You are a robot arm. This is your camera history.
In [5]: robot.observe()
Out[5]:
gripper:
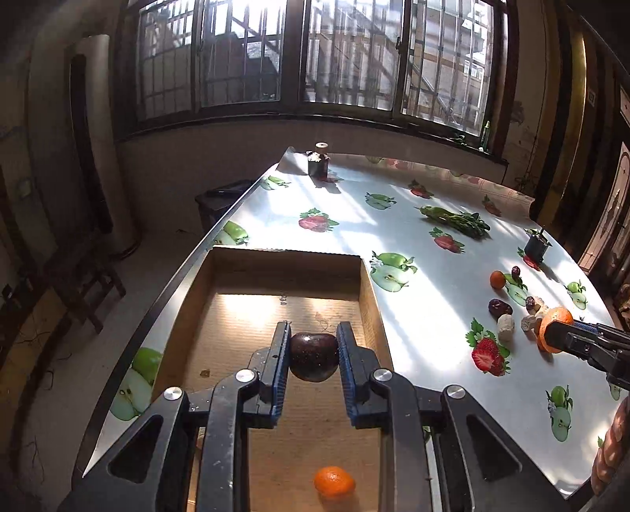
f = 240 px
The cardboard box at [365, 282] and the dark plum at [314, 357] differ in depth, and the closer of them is the dark plum.
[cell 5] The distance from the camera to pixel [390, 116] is 45.7 in.
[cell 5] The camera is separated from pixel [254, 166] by 52.5 in.
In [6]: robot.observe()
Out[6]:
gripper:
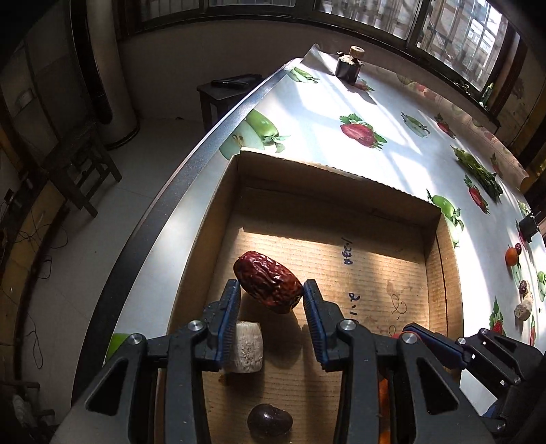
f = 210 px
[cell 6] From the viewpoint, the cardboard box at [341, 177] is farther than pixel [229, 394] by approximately 2.1 in.
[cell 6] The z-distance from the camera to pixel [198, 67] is 39.5 in.
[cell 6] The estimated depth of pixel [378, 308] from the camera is 5.5 in.
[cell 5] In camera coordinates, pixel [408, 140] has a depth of 44.2 in.
